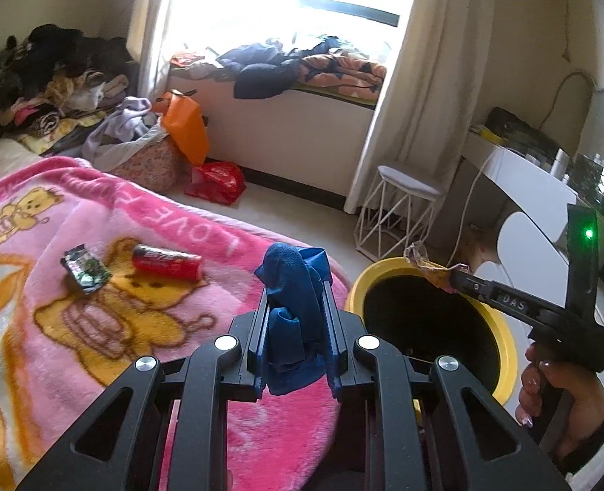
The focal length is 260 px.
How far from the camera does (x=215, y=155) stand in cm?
160.9

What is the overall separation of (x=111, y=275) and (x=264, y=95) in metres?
1.362

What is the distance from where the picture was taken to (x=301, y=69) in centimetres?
119.4

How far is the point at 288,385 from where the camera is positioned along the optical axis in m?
0.103

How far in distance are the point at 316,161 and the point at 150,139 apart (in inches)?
37.59

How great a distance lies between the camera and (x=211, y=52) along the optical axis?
149.8cm

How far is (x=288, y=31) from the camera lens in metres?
1.610

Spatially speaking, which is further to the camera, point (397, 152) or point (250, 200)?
point (250, 200)

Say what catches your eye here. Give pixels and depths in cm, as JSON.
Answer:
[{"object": "blue wad", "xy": [293, 296], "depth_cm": 10.1}, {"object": "red can", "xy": [167, 262], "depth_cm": 29.0}, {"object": "small foil packet", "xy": [85, 269], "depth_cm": 24.7}, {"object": "pink blanket", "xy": [80, 323], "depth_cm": 19.7}]

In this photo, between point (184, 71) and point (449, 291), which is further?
point (184, 71)

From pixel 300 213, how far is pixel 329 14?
167.1 centimetres

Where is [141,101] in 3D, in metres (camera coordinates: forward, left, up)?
(1.101, 0.902, 0.800)

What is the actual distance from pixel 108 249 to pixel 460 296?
54.2cm

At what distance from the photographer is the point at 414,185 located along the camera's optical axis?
3.295 ft

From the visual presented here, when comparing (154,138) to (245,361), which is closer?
(245,361)

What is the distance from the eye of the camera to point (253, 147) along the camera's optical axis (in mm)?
1538

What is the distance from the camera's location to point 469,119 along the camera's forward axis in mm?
1039

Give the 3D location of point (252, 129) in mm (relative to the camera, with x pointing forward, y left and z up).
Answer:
(1468, 297, 705)
